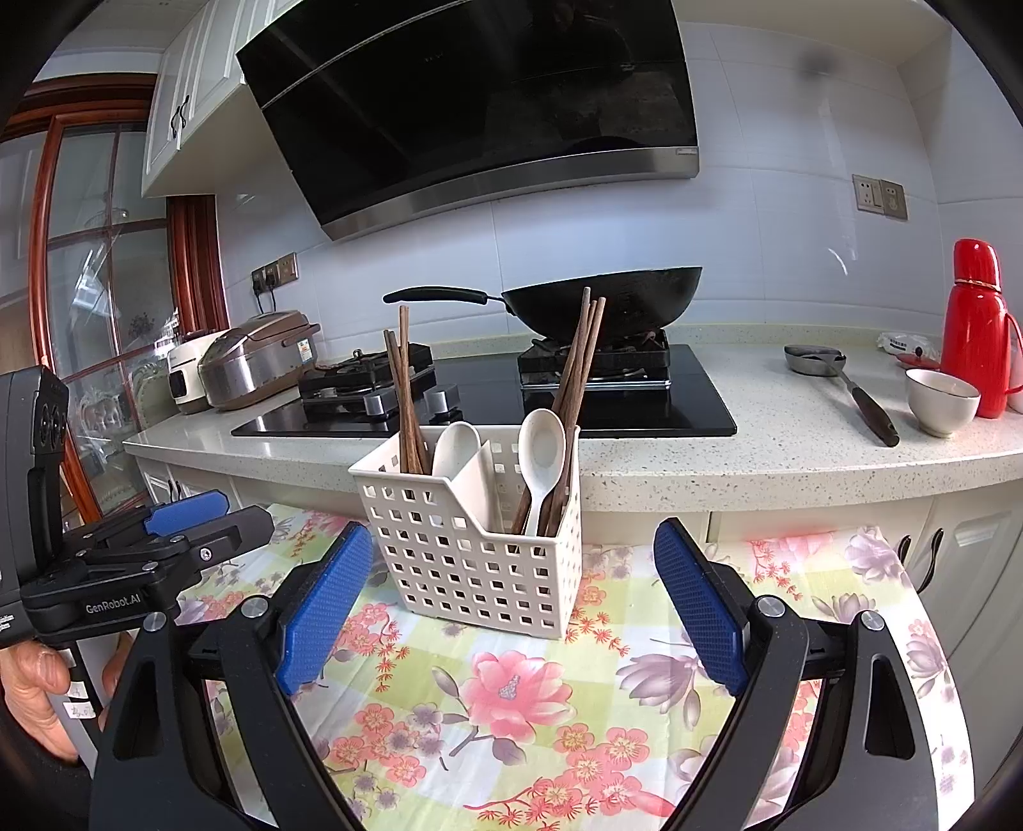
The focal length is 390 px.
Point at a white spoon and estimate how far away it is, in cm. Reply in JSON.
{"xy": [541, 436], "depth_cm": 26.7}
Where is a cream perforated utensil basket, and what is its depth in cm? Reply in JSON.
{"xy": [460, 573], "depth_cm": 26.6}
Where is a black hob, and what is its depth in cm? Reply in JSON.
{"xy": [683, 411], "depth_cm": 40.5}
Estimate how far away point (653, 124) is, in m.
0.542
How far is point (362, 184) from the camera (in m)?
0.747
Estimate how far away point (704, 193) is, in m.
0.673
